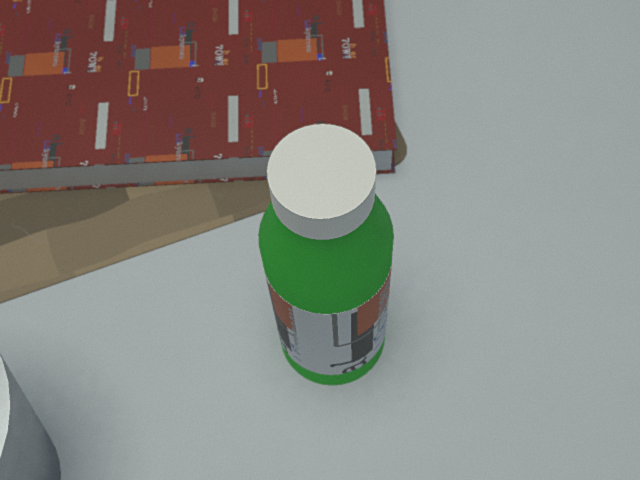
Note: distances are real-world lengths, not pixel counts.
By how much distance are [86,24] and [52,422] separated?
0.595 feet

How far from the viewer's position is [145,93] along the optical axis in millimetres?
399

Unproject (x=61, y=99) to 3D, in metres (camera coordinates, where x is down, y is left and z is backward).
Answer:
(-0.062, 0.114, -0.399)

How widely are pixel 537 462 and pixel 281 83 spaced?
19.1cm

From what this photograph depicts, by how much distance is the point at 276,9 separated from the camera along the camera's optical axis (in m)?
0.417

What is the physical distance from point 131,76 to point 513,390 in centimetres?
21.3

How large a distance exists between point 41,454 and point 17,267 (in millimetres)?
104

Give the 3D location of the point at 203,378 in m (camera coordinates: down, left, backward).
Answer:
(0.056, 0.047, -0.365)

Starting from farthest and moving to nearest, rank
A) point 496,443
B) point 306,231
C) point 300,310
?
1. point 496,443
2. point 300,310
3. point 306,231

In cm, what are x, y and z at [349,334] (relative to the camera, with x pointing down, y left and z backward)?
(3.2, -1.0, -31.0)

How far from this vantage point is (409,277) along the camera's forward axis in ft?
1.249

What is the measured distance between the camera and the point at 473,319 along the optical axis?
1.219ft

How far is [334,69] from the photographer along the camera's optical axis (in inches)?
15.78

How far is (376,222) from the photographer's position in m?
0.268

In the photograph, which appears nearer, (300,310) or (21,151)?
(300,310)

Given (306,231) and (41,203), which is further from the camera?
(41,203)

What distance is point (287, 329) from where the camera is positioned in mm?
319

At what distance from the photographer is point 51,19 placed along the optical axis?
0.419 meters

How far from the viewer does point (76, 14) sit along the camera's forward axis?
41.9cm

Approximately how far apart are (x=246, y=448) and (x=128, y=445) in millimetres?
47

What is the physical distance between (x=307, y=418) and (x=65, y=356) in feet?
0.338

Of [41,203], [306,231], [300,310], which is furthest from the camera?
[41,203]
